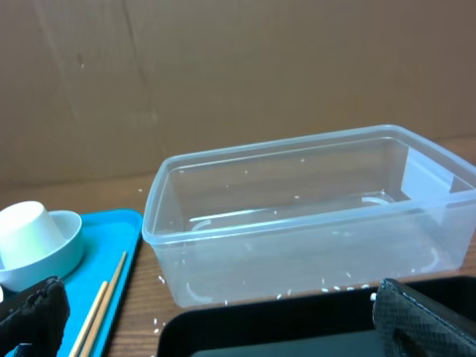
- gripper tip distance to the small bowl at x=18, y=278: 0.347 meters
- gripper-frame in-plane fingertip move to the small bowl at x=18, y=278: left by 0.223 meters and down by 0.176 meters
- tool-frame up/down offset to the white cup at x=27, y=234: down by 0.137 meters
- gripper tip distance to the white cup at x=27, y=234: 0.344 meters
